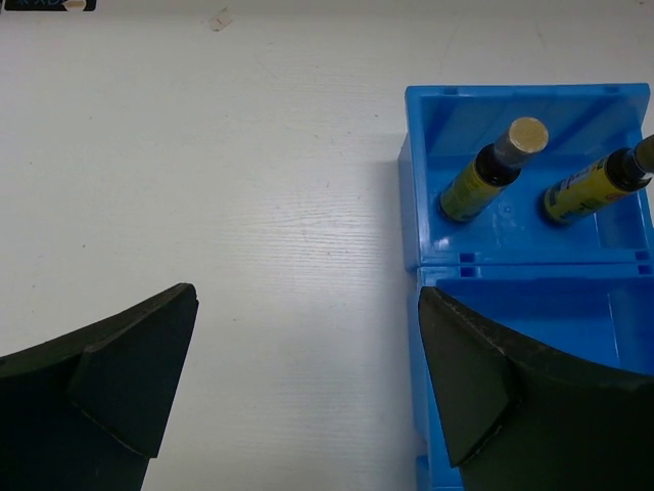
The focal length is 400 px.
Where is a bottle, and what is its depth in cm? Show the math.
Pixel: (498, 164)
Edge pixels: (478, 154), (508, 185)
Span in pixels = √((508 − 478)² + (185 − 154)²) = 43 px
Real span ≈ 3.4 cm
Distance from the camera = focal length × real span ÷ span in pixels = 400 × 3.4 ÷ 43 = 31.6 cm
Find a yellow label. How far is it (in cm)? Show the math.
Pixel: (587, 191)
Edge pixels: (573, 175), (593, 212)
Span in pixels = √((593 − 573)² + (212 − 175)²) = 42 px
Real span ≈ 3.8 cm
Distance from the camera = focal length × real span ÷ span in pixels = 400 × 3.8 ÷ 42 = 36.2 cm
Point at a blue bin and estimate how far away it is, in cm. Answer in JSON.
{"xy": [591, 120], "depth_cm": 36.5}
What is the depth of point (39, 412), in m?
0.069
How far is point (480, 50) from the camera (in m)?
0.465
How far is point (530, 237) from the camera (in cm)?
41.6
